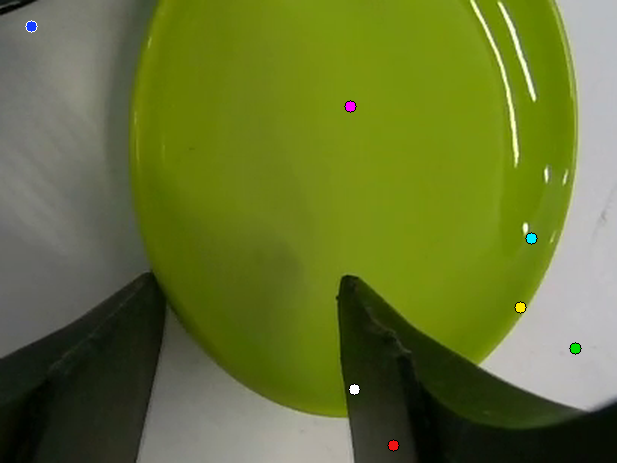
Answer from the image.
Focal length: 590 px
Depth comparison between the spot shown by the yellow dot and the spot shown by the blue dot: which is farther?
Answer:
spot shown by the yellow dot
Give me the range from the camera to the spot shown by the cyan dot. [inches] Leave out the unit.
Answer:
7.9
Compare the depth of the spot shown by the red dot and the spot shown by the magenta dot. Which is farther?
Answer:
spot shown by the magenta dot
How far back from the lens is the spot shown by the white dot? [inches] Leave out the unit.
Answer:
4.6
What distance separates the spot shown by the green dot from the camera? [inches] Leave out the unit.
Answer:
9.9
